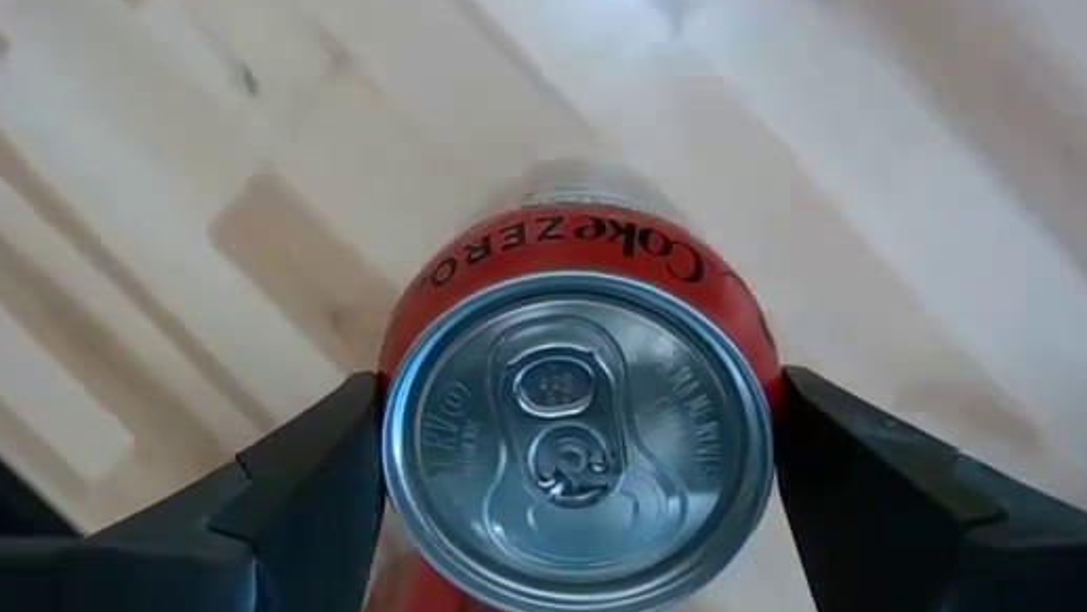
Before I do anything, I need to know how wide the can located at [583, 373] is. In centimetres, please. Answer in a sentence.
In reality, the can located at [583, 373] is 6.0 cm wide.

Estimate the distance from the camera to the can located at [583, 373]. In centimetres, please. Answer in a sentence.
The distance between the lens and the can located at [583, 373] is 9.2 cm.

